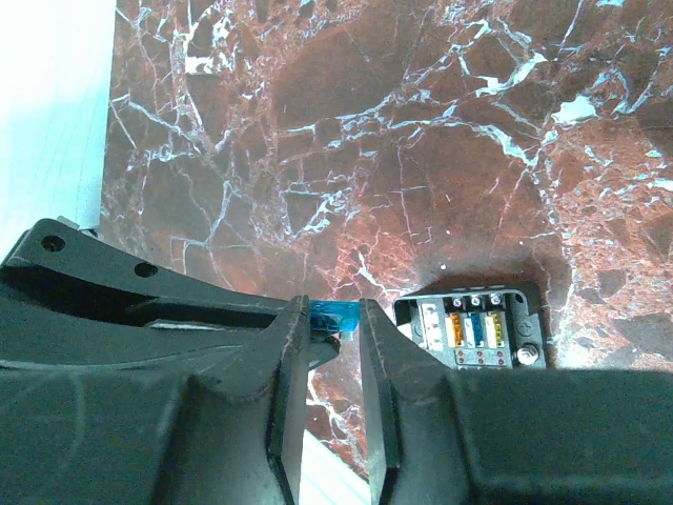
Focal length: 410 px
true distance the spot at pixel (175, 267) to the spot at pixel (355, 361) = 470 mm.
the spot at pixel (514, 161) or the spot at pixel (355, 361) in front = The spot at pixel (355, 361).
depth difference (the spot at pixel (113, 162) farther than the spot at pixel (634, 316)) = 364 mm.
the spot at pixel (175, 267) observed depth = 509 mm.
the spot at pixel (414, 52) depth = 285 mm.
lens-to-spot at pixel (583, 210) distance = 233 mm.
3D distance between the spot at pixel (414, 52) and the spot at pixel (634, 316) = 215 mm.
